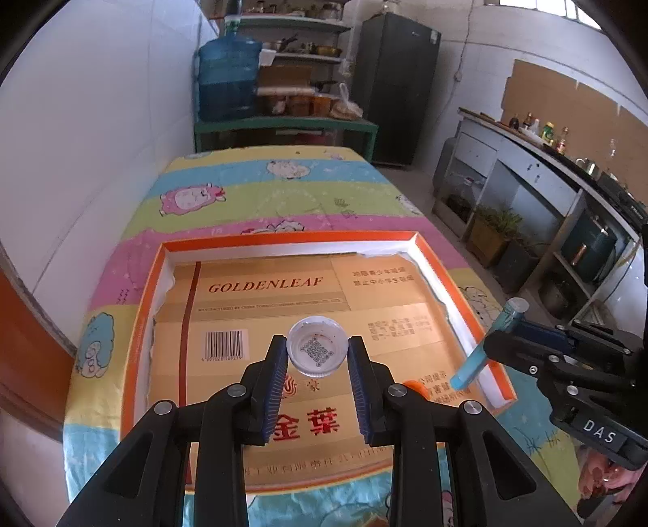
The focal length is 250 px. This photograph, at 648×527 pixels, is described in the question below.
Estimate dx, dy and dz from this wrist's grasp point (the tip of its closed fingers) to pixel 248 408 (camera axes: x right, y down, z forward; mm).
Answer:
(-24, 9, -56)

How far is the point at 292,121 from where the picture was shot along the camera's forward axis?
2.943ft

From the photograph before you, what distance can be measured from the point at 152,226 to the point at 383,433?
1.218 feet

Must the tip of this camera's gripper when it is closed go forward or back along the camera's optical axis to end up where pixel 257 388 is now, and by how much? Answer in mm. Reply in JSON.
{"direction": "back", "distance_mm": 50}

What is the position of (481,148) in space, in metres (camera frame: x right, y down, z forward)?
(0.894, -0.714, 1.032)

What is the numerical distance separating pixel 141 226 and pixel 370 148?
107.2 cm

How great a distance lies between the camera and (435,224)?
144.8cm

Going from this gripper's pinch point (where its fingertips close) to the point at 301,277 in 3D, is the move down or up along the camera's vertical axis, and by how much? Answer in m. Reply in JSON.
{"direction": "up", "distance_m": 0.036}

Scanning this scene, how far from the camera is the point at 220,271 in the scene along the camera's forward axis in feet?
0.817

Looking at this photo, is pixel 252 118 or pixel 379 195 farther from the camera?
pixel 252 118

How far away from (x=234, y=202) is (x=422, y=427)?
0.376m

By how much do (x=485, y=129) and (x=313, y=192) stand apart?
4.071ft

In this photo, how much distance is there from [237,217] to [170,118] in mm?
480

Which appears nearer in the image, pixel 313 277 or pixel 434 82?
pixel 313 277

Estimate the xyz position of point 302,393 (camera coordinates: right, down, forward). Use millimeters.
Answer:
(-12, 86, 172)

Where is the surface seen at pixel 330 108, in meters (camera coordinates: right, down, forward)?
(0.052, -0.781, 0.966)

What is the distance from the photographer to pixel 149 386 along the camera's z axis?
14.9cm

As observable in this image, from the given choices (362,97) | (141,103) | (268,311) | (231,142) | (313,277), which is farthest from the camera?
(362,97)

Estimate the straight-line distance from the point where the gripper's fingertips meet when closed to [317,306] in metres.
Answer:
0.100

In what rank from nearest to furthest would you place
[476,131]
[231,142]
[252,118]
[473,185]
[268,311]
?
[268,311] < [252,118] < [476,131] < [473,185] < [231,142]

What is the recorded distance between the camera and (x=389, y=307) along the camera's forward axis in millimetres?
239

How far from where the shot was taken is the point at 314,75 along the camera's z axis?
1708 mm

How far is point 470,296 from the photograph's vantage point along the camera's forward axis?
272mm

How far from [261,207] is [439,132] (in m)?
2.256

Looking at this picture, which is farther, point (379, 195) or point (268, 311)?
point (379, 195)

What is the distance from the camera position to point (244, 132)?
1486 mm

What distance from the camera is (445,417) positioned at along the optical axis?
67 millimetres
